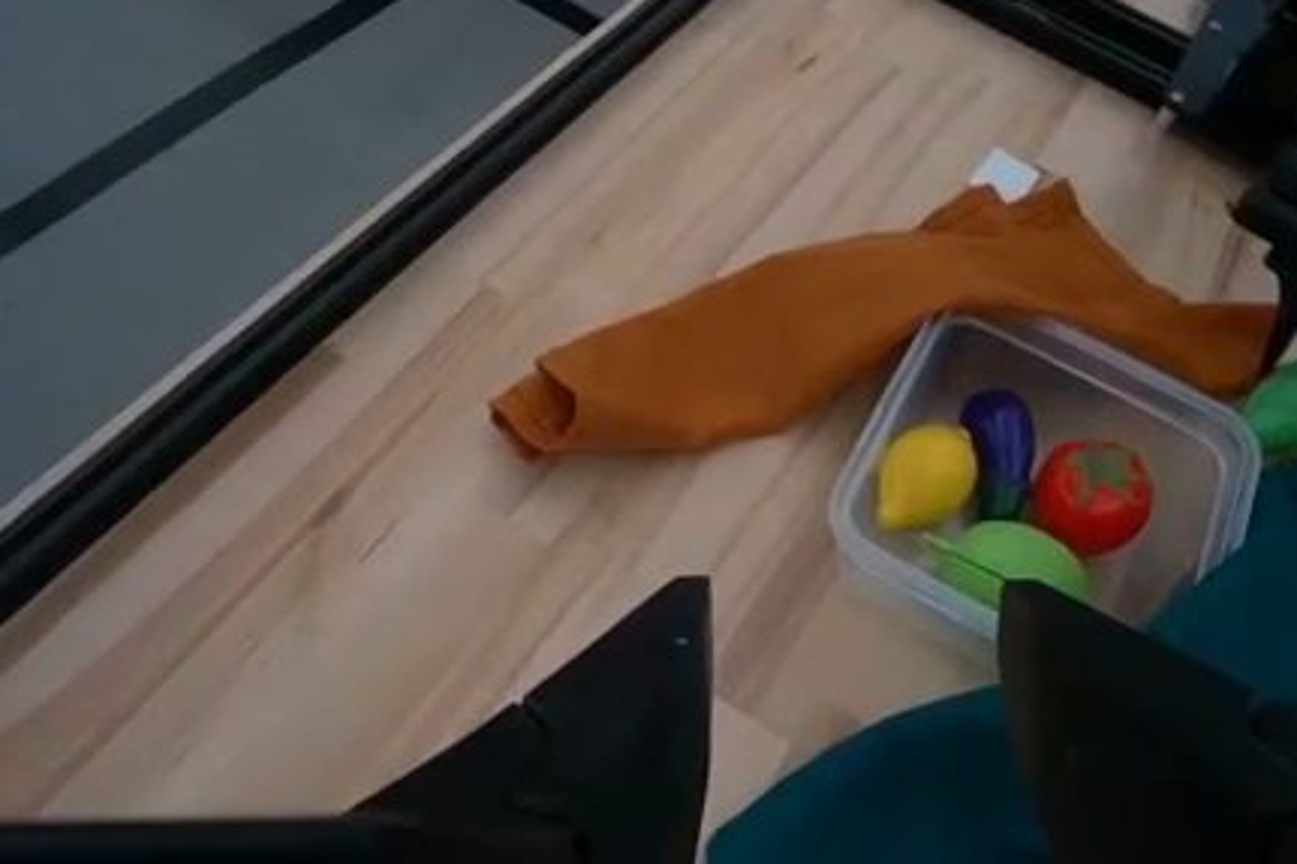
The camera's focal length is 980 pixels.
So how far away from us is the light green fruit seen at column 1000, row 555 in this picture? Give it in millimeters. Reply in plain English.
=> 432 millimetres or so.
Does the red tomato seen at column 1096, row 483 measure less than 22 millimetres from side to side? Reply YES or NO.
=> NO
